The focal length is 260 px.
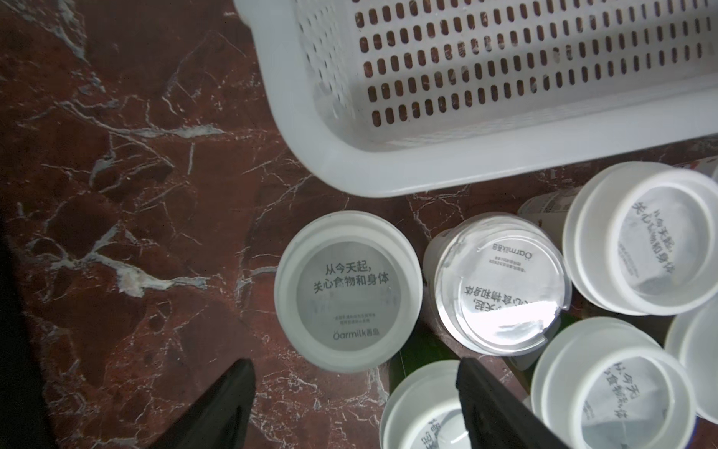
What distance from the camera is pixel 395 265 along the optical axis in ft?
0.414

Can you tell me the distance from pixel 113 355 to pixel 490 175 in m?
0.273

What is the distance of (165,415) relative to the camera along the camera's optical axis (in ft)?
0.643

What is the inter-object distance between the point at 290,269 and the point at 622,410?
18.5 cm

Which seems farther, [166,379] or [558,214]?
[166,379]

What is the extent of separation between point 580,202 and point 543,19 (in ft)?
0.452

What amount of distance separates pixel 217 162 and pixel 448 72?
0.175 metres

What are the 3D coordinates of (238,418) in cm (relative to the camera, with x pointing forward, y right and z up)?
(8.4, -3.9, -5.9)

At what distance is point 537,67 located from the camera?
0.606 feet

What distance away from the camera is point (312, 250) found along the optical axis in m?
0.125

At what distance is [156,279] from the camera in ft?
0.621

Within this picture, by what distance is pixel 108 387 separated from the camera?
0.193m

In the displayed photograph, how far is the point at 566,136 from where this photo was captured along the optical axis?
89 millimetres

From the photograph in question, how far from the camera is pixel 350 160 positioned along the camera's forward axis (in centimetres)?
8.6

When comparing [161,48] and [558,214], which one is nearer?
[558,214]

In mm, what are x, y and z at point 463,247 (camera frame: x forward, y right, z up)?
(138, 55, -12)

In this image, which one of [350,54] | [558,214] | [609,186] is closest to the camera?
[609,186]

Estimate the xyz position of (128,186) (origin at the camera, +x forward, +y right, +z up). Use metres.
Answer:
(0.184, -0.167, 0.026)

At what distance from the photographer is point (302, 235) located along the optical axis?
0.126 metres

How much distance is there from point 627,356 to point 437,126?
0.153 meters

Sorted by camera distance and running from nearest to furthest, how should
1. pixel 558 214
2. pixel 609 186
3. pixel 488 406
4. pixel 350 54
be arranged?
pixel 488 406, pixel 609 186, pixel 558 214, pixel 350 54

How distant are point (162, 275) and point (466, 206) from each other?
231 millimetres

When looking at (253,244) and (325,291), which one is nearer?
(325,291)
